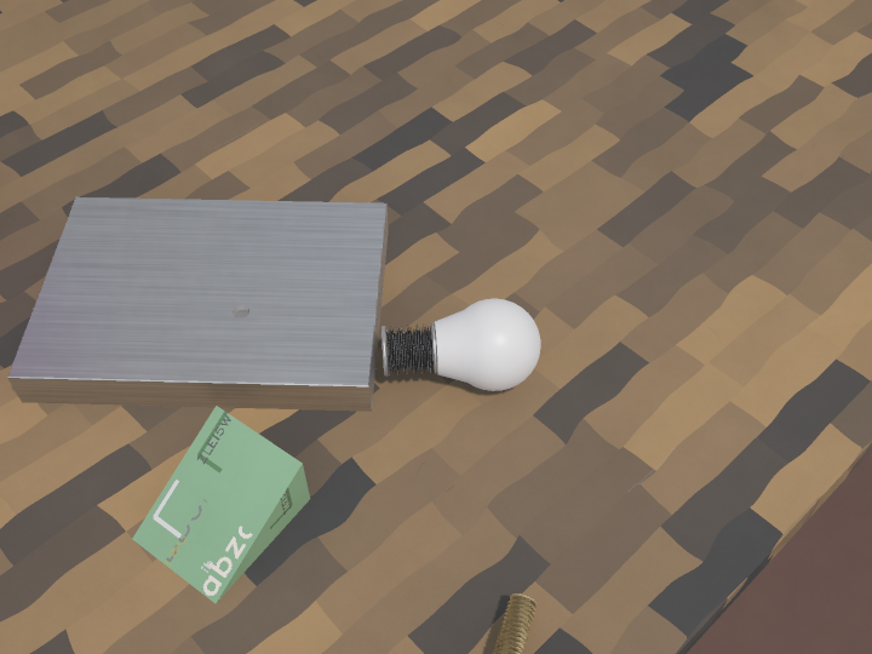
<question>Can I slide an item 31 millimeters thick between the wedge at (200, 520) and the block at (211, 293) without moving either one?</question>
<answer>no</answer>
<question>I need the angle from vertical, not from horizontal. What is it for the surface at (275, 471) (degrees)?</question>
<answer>63</answer>
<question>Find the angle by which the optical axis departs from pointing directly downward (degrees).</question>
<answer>38</answer>
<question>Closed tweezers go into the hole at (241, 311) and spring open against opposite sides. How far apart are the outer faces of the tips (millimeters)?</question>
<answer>8</answer>
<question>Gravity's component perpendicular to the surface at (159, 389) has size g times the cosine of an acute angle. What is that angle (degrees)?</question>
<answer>90</answer>
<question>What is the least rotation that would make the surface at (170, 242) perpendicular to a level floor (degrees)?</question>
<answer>90</answer>
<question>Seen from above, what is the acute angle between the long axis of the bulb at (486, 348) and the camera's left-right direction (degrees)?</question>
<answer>4</answer>
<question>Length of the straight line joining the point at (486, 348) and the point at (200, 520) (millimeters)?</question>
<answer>151</answer>
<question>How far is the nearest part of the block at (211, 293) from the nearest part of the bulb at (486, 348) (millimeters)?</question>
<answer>4</answer>
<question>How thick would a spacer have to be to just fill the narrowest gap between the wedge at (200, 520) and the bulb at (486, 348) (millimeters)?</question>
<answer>65</answer>
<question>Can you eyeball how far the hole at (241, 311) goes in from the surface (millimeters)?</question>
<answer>3</answer>
